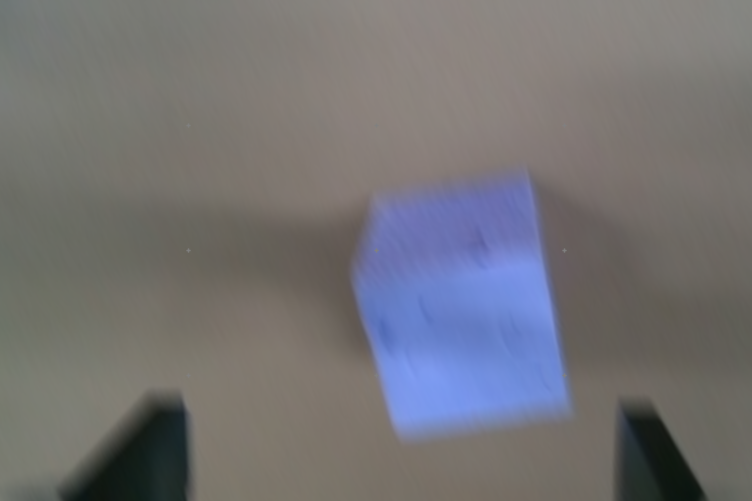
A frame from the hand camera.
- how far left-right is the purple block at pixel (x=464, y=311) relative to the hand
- 0.014 m to the right
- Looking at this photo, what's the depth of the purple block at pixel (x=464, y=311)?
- 0.223 m
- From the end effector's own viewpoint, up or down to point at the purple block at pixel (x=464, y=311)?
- Up
